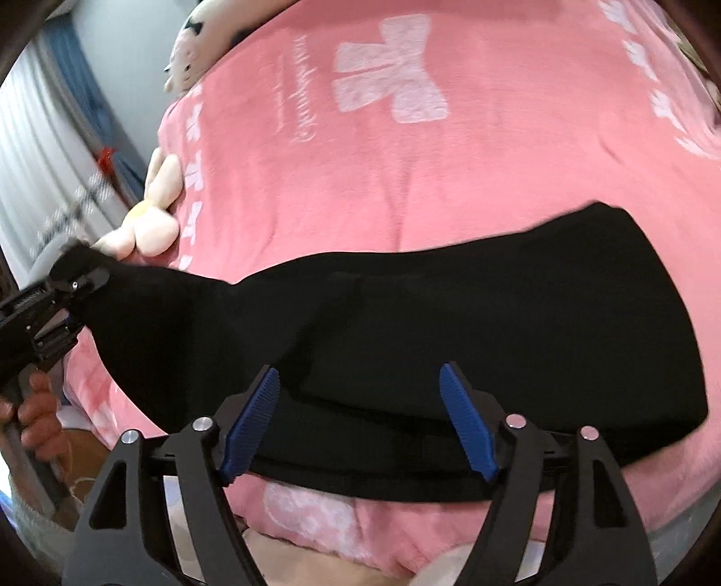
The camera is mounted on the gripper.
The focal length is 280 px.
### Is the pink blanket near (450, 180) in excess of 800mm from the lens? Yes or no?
No.

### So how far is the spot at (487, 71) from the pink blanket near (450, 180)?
24.9cm.

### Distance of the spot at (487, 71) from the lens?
32.9cm.

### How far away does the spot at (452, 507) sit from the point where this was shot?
11.9cm.

